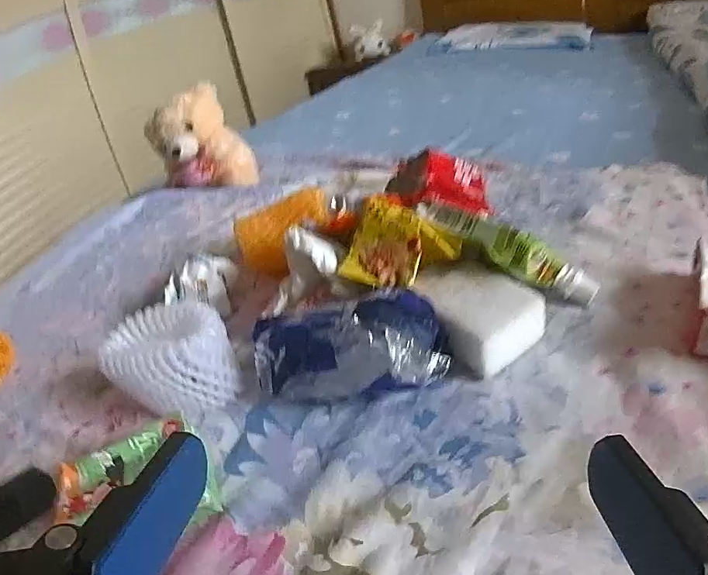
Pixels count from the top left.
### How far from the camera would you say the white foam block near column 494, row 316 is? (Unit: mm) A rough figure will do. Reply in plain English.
237 millimeters from the camera.

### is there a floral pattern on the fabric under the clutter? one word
Yes

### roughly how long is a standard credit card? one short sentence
A standard credit card is about 85.6 mm long.

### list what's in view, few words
Teddy bear, crumpled wrappers, squeezed tube, foam netting, white block, red packaging, bed, gripper fingers

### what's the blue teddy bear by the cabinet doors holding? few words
The bear is peach, not blue; something pinkish

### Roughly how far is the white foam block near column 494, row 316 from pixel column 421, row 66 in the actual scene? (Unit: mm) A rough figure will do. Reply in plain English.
Around 1546 millimeters.

